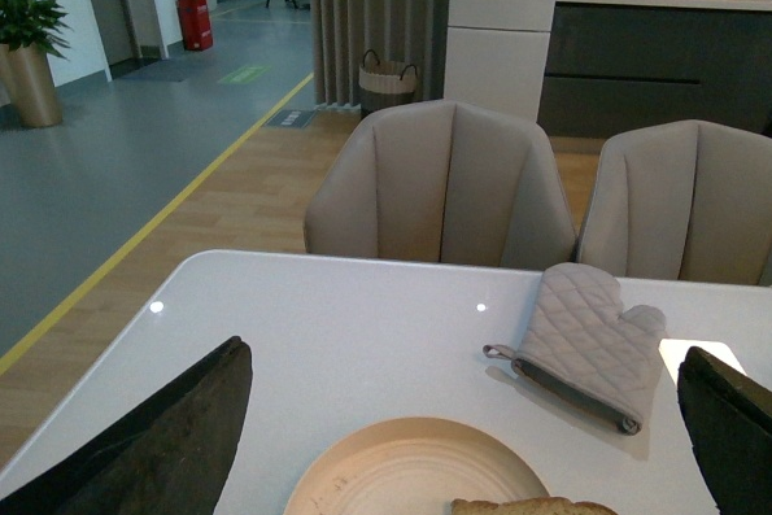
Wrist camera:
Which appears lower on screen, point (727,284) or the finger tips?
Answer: the finger tips
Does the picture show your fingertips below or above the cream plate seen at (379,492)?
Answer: above
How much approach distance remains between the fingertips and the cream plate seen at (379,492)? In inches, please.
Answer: 8.1 inches
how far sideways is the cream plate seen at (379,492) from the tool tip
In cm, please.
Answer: 3.9 centimeters left
